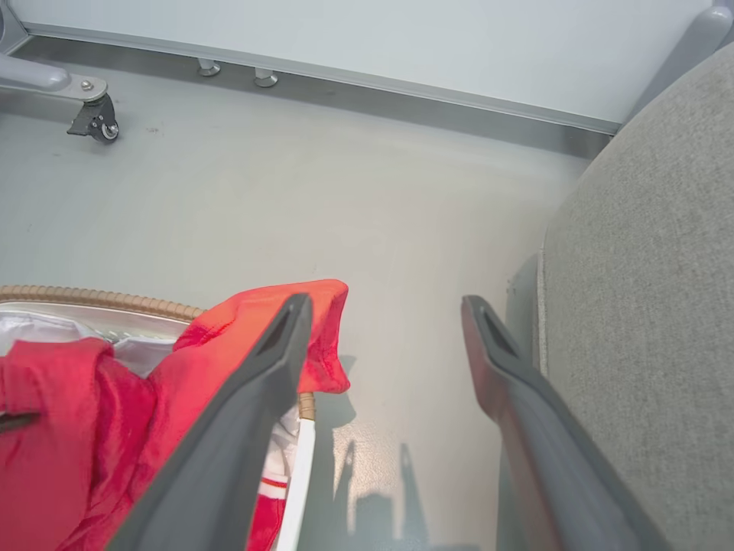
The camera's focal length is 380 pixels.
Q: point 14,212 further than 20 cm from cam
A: Yes.
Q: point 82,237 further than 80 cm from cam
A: No.
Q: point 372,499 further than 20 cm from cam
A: Yes.
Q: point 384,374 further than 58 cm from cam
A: No.
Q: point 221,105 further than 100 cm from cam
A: No.
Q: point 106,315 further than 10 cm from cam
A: Yes.
